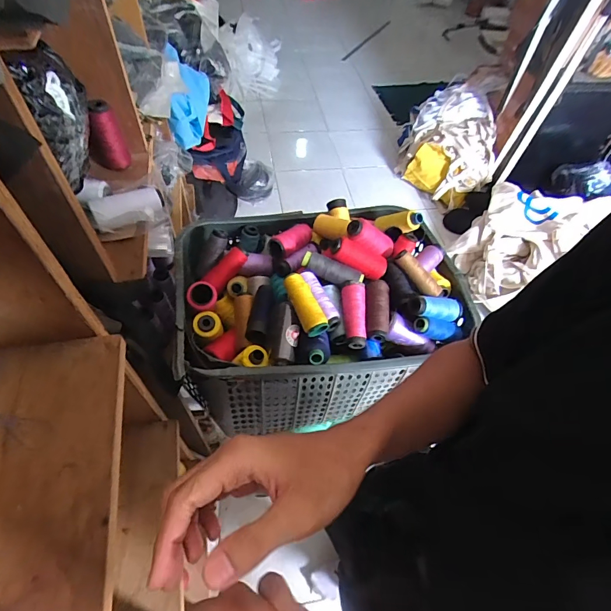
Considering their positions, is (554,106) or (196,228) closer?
(196,228)

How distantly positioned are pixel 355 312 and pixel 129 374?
381 mm

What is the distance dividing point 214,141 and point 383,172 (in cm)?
113.9

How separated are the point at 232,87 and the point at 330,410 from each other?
7.906 feet

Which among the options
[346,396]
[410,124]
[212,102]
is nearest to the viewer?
[346,396]

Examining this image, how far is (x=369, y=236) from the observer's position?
2.350 ft

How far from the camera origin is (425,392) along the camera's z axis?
1.211 ft

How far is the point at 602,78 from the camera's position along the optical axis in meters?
1.611

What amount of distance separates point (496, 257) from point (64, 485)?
1684 millimetres

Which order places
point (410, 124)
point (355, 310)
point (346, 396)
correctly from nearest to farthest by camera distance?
point (355, 310), point (346, 396), point (410, 124)

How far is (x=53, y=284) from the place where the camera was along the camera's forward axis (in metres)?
0.386

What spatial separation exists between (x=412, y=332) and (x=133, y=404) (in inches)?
20.38

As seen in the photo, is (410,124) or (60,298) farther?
(410,124)

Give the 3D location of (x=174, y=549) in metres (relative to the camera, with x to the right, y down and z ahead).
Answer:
(-0.071, 0.131, 0.207)

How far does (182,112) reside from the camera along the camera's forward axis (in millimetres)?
1006

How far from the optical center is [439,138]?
1.965m

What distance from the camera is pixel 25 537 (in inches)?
13.73

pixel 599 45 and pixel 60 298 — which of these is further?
pixel 599 45

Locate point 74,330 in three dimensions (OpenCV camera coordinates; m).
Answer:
(-0.268, 0.029, 0.448)

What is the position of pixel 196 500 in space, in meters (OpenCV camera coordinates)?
(-0.061, 0.109, 0.216)

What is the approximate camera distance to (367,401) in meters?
0.795

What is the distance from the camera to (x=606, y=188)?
5.839 feet

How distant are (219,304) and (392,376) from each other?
1.208 ft
